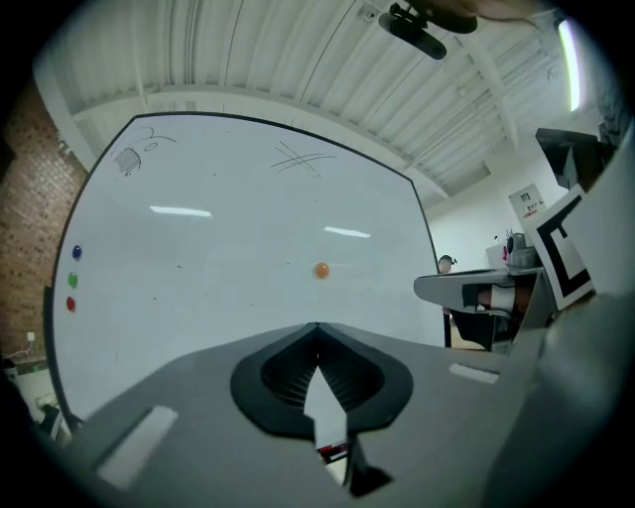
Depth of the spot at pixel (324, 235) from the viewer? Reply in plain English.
33.1 cm, roughly.
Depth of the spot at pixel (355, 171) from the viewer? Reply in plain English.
45.5 cm, roughly.
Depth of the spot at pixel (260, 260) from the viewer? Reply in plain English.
25.9 cm, roughly.
